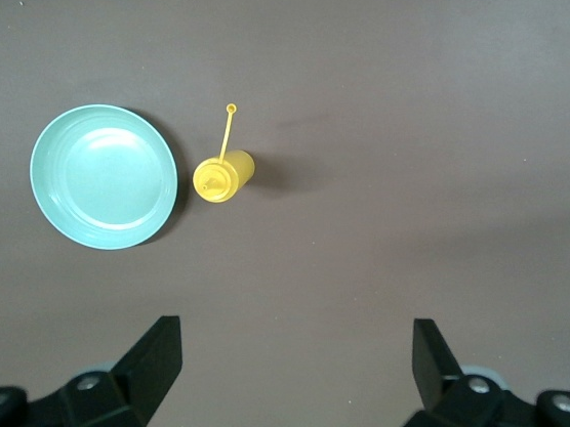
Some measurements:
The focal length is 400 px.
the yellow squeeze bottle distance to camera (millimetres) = 411
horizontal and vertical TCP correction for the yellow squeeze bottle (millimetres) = left by 99, up by 35
